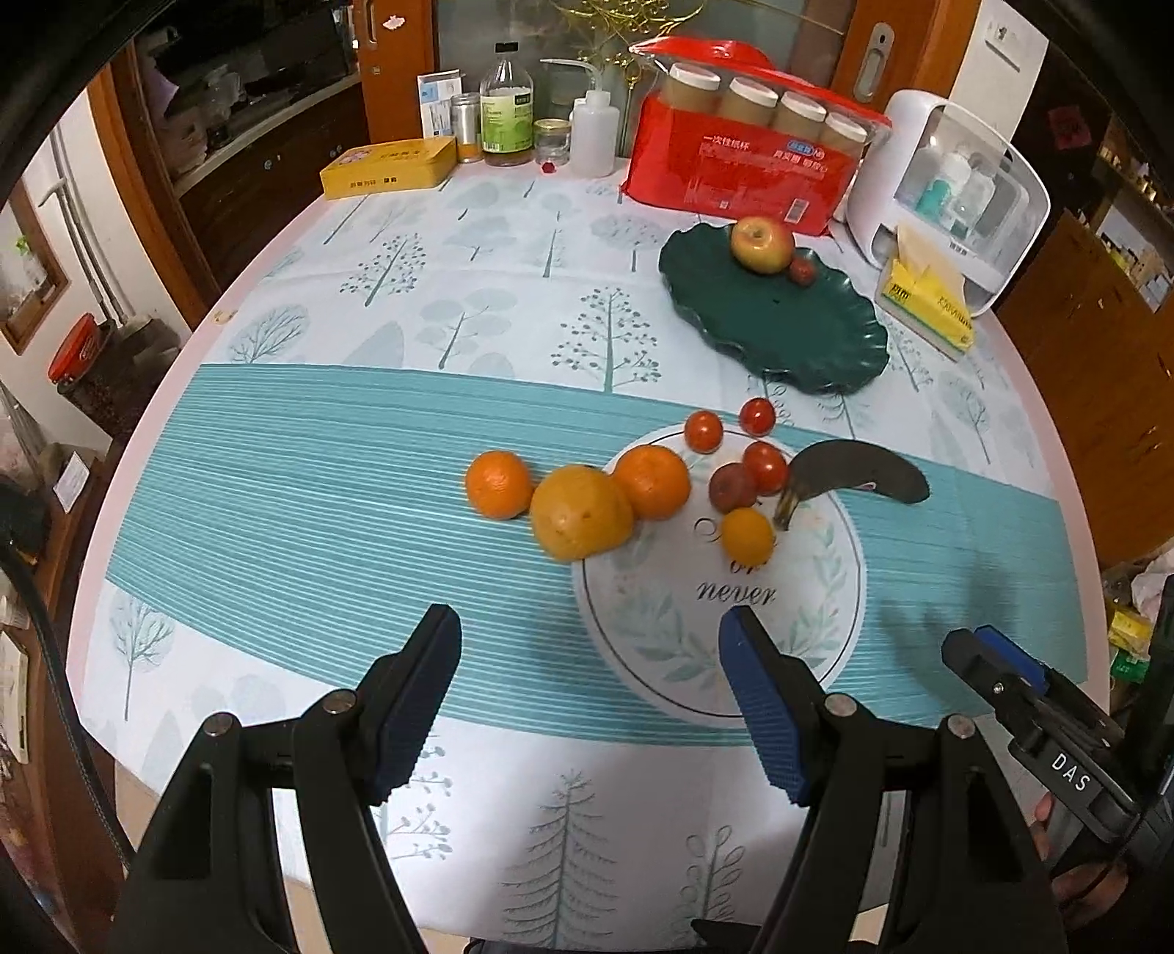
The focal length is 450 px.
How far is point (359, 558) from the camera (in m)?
0.252
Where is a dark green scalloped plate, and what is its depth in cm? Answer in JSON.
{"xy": [821, 336], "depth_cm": 37.5}
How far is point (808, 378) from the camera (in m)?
0.325
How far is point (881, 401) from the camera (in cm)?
35.1
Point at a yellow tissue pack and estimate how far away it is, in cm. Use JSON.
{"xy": [919, 289], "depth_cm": 37.9}
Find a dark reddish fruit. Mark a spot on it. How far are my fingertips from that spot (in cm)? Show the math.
Where the fingertips would meet: at (583, 615), depth ~ 13.1 cm
Dark reddish fruit: at (731, 485), depth ~ 26.7 cm
Ahead = object depth - fingertip depth = 26.7 - 13.1 = 13.6 cm
Right of the fingertips ~ 9.1 cm
Down from the fingertips ~ -4.2 cm
Straight-line distance = sqrt(ahead**2 + right**2 + down**2) = sqrt(13.6**2 + 9.1**2 + (-4.2)**2) = 16.9 cm
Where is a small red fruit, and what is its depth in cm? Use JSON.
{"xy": [703, 428], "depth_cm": 28.7}
